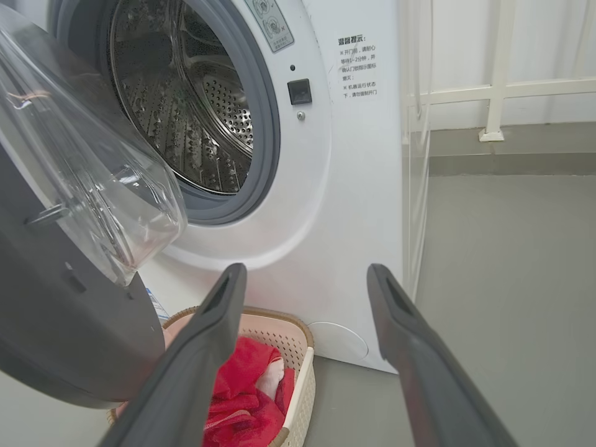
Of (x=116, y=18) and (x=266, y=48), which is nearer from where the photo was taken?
(x=266, y=48)

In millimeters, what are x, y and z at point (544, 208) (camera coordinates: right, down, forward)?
(617, -36, 755)

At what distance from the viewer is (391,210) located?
0.30m

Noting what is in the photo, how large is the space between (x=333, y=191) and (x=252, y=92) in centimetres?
12.8

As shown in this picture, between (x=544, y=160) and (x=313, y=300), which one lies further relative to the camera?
(x=544, y=160)

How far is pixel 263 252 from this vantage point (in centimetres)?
44.0

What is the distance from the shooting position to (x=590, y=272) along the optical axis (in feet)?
1.88

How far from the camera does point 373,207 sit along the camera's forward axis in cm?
31.0

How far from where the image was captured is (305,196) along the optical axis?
0.35 meters

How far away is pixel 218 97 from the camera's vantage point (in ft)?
2.23

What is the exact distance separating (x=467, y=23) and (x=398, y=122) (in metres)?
0.84

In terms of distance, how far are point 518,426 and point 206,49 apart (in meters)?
0.82

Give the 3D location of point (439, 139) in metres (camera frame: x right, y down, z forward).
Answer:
(0.471, -0.278, 1.021)

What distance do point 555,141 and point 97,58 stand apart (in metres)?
1.14

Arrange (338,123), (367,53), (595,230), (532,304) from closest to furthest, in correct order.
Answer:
(367,53), (338,123), (532,304), (595,230)

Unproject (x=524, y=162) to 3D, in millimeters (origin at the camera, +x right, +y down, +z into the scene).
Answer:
(654, -174, 873)

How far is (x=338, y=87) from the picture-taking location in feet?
0.84

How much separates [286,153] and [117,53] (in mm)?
317

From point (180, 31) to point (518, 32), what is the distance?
0.88 metres

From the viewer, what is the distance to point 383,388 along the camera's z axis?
47.3 cm

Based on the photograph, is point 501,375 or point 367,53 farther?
point 501,375

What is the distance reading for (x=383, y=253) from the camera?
1.107 feet

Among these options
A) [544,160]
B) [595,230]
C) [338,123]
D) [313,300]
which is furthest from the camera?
[544,160]
